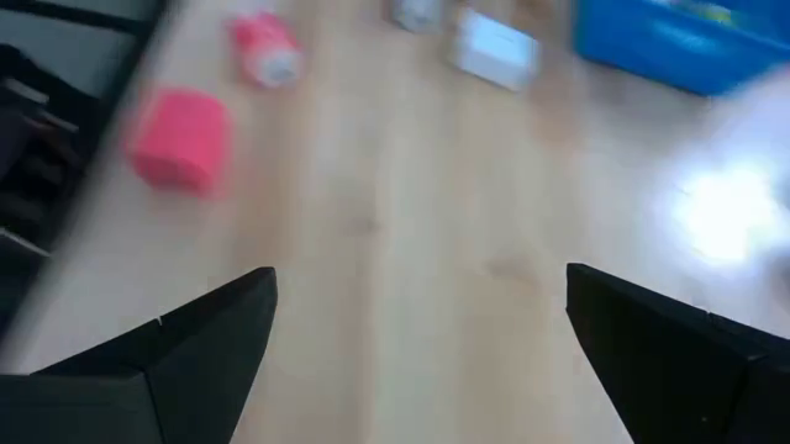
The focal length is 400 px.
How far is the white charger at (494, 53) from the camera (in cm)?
26.0
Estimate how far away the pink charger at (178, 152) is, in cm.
19.2
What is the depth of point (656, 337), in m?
0.08
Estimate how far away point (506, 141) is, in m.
0.26
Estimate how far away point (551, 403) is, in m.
0.19
